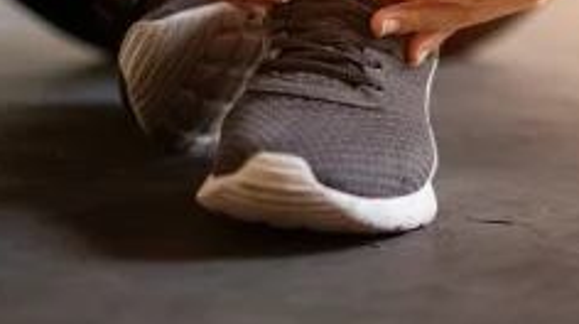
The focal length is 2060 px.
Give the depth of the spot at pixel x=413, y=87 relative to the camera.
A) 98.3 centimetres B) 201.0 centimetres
A
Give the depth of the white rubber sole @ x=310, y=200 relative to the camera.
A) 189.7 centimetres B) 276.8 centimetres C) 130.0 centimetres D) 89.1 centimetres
D
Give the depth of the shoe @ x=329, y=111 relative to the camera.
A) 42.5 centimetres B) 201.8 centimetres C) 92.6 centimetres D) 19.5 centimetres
C
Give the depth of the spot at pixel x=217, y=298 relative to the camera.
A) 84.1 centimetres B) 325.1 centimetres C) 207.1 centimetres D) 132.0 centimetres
A
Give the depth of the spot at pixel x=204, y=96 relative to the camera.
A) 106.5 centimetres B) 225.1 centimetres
A
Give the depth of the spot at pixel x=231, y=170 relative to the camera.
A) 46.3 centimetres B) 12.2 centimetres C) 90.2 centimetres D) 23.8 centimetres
C
